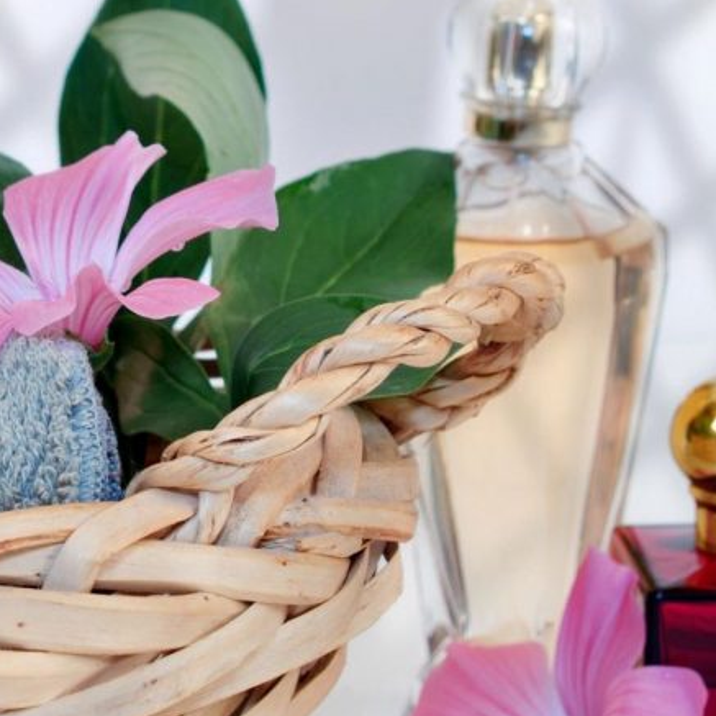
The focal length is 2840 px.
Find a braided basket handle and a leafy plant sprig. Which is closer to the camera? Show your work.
Braided basket handle: at (376, 351), depth ≈ 43.2 cm
Leafy plant sprig: at (200, 131), depth ≈ 52.2 cm
Compare the depths: 43.2 < 52.2
Closer to the camera: braided basket handle
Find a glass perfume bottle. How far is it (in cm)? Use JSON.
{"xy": [580, 371], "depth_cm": 57.5}
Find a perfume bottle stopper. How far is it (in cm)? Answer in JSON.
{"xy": [525, 56], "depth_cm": 57.8}
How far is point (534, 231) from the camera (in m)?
0.580
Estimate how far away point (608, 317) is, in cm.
57.7
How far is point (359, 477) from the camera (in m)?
0.466
